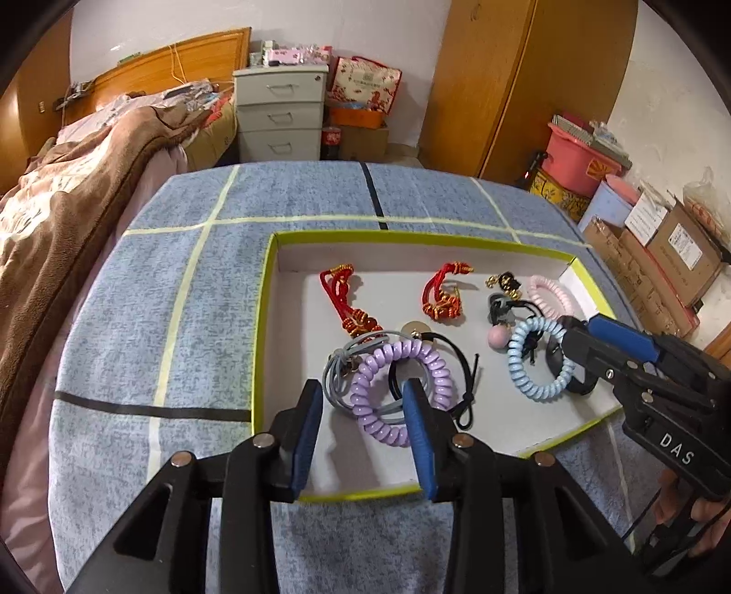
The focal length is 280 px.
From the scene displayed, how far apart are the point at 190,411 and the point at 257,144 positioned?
50.36 inches

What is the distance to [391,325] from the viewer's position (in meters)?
0.175

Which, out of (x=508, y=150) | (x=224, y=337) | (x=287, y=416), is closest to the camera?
(x=287, y=416)

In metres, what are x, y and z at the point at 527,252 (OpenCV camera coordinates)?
(0.144, -0.054, 0.208)

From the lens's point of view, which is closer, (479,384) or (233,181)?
(479,384)

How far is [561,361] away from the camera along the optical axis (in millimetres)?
156

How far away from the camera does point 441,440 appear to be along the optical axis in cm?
7.8

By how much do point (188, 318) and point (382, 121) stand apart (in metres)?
1.535

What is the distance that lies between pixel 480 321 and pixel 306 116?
1.206 m

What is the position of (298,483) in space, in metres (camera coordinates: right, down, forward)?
(-0.017, 0.046, 0.065)

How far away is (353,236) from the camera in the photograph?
0.180 metres

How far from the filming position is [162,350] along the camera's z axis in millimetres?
140

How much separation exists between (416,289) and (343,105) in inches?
56.18

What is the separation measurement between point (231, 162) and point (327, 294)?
1.196 metres

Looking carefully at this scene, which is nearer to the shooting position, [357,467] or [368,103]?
[357,467]

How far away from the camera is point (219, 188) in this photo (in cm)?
25.1

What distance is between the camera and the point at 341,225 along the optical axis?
9.11 inches

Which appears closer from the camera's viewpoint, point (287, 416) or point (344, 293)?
point (287, 416)

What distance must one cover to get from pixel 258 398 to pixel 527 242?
0.301 m

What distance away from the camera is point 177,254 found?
0.188 metres

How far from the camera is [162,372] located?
13.3cm

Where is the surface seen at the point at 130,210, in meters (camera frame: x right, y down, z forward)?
(-0.457, -0.206, 0.387)

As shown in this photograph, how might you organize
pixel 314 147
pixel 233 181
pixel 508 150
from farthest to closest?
pixel 314 147 > pixel 508 150 > pixel 233 181
